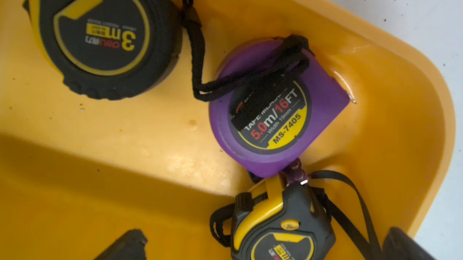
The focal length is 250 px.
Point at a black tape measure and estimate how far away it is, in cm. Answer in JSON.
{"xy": [280, 240], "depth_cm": 14.5}
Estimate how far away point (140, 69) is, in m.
0.114
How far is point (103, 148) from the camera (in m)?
0.154
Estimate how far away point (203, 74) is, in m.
0.153
